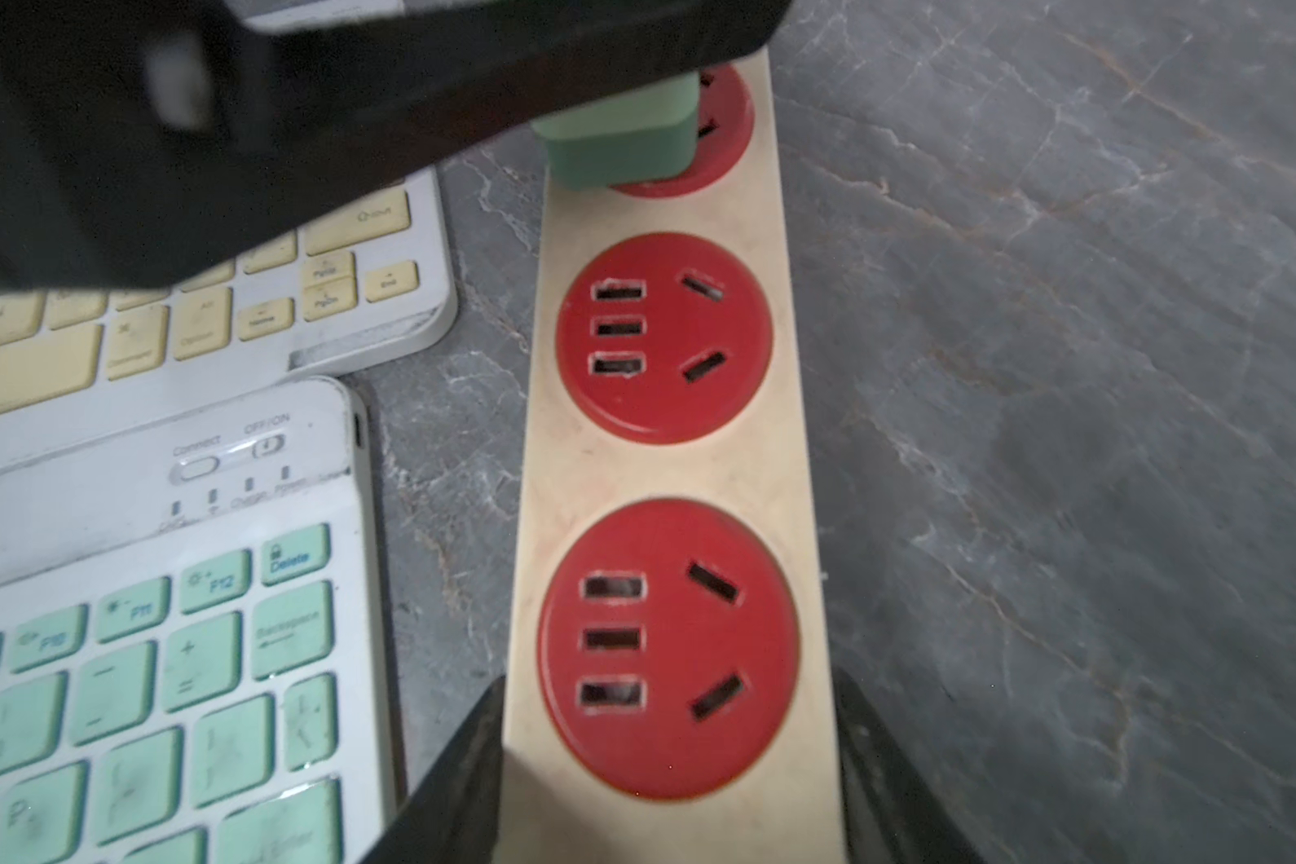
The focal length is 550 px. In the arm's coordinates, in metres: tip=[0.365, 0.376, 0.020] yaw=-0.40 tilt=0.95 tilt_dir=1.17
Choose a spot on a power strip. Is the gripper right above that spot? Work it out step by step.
Power strip: at (665, 824)
Where the gripper would land: (672, 701)
Offset right in the image ≈ -0.001 m
Offset up in the image ≈ -0.013 m
Image right, in the arm's axes = (cos(yaw), sin(yaw)) = (cos(-0.40), sin(-0.40)) = (0.921, -0.389)
Image up, in the arm's axes = (-sin(yaw), cos(yaw)) = (0.389, 0.921)
Move = offset right * image right + offset up * image up = -0.001 * (0.921, -0.389) + (-0.013) * (0.389, 0.921) = (-0.006, -0.012) m
New position = tip + move = (0.365, 0.376) + (-0.006, -0.012) = (0.359, 0.364) m
Distance to move = sqrt((-0.006)^2 + (-0.012)^2) = 0.013 m
Lined up (within 0.02 m)? 0.013 < 0.02, so yes
